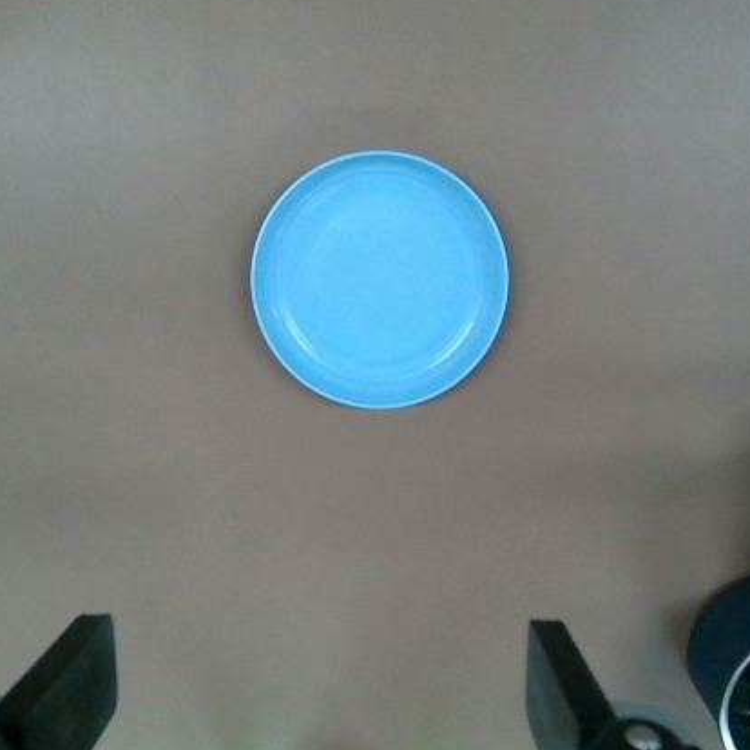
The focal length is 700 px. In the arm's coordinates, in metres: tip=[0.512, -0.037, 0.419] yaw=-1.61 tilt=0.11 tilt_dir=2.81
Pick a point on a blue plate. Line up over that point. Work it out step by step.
Blue plate: pixel (379, 256)
Going straight down, the gripper lands at: (372, 341)
Gap right in the image ≈ 0.006 m
Gap up in the image ≈ 0.067 m
Image right, in the arm's axes = (cos(yaw), sin(yaw)) = (cos(-1.61), sin(-1.61)) = (-0.039, -0.999)
Image up, in the arm's axes = (-sin(yaw), cos(yaw)) = (0.999, -0.039)
Move = gap right × image right + gap up × image up = 0.006 × (-0.039, -0.999) + 0.067 × (0.999, -0.039) = (0.067, -0.009) m
Target = tip + move = (0.512, -0.037) + (0.067, -0.009) = (0.579, -0.046) m
Length of the move = √(0.067² + (-0.009)²) = 0.068 m
Lined up before the move (within 0.02 m)? 0.068 ≥ 0.02, so no
